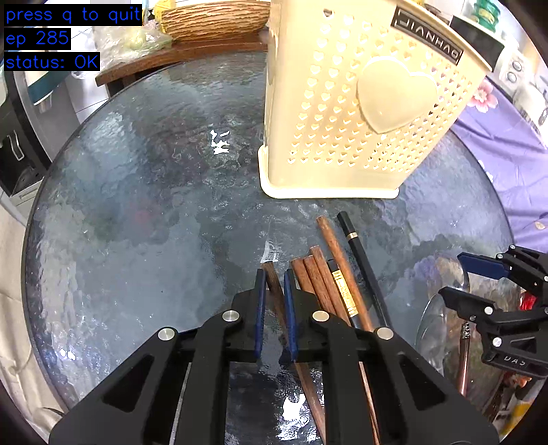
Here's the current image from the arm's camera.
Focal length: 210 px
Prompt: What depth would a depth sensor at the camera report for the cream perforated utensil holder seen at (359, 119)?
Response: Around 10.3 centimeters.

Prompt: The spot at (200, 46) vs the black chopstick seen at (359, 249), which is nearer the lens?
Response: The black chopstick seen at (359, 249).

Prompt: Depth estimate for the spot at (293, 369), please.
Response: Around 10.4 centimeters.

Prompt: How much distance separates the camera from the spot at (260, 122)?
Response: Around 21.4 centimeters.

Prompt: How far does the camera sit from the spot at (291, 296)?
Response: Around 9.0 centimeters.

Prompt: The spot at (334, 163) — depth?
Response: Around 13.8 centimeters.

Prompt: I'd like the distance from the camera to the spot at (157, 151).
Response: Around 18.0 centimeters.

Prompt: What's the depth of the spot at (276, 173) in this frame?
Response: Around 14.5 centimeters.

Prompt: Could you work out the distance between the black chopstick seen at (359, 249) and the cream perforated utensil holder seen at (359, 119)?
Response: Around 8.8 centimeters.

